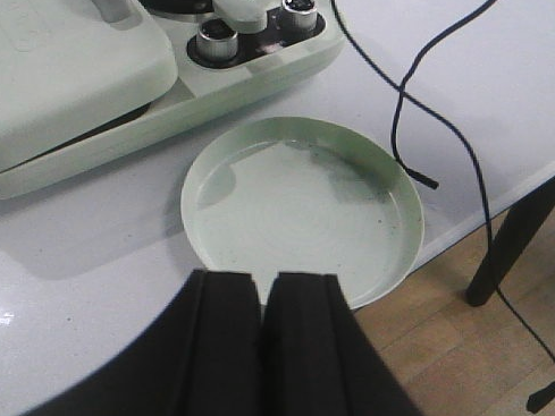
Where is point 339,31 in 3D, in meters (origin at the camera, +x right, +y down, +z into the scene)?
(0.056, -0.160, 0.498)

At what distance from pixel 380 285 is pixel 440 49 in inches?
12.16

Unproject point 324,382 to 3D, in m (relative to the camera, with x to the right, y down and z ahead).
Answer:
(0.007, 0.025, 0.081)

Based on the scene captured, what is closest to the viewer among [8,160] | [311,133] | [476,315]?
[8,160]

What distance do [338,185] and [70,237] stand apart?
21.3cm

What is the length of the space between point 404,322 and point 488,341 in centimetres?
18.7

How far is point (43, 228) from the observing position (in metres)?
0.412

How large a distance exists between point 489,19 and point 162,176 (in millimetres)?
423

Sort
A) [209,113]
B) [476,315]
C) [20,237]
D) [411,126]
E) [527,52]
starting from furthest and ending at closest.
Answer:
[476,315], [527,52], [411,126], [209,113], [20,237]

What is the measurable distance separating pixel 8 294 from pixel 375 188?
0.286 metres

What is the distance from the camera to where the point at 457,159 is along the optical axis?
502 mm

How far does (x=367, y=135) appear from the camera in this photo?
1.664ft

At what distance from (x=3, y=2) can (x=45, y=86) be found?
0.089 m

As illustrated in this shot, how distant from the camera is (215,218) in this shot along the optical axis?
42.7 centimetres

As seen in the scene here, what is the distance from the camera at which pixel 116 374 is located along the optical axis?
79 mm

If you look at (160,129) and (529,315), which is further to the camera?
(529,315)

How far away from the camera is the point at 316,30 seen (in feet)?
1.614

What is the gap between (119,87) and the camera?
0.375m

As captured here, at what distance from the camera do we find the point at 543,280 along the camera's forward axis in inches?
53.97

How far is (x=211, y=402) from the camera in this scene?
77mm

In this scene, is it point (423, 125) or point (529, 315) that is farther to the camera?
point (529, 315)

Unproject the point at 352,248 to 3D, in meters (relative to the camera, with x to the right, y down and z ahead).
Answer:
(0.057, 0.031, 0.425)
